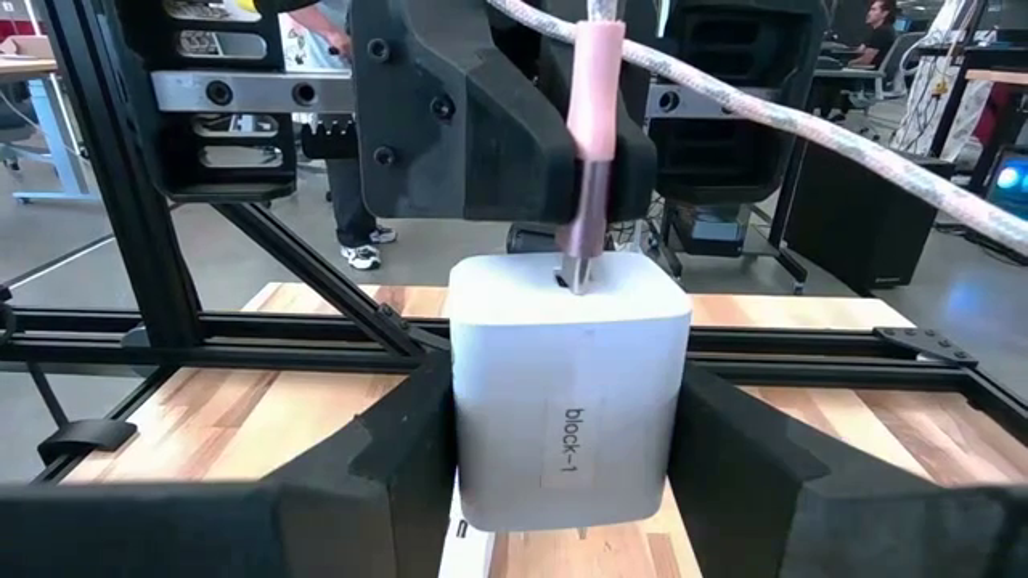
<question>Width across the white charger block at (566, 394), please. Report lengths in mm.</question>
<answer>Maybe 38 millimetres.</answer>
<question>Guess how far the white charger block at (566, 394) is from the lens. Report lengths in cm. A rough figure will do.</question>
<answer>8 centimetres from the camera.</answer>
